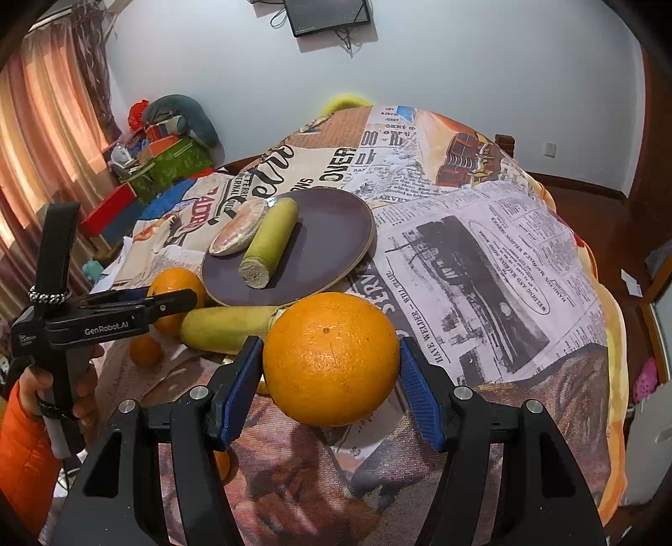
Q1. Next: the spot at pixel x=493, y=381 or the spot at pixel x=302, y=395, which is closer to the camera?
A1. The spot at pixel x=302, y=395 is closest.

Q2. Next: the spot at pixel x=217, y=444 or the spot at pixel x=235, y=248, which is closer to the camera?
A2. The spot at pixel x=217, y=444 is closest.

Q3. Next: the spot at pixel x=207, y=179 or the spot at pixel x=258, y=334, which is closer to the camera?
A3. The spot at pixel x=258, y=334 is closest.

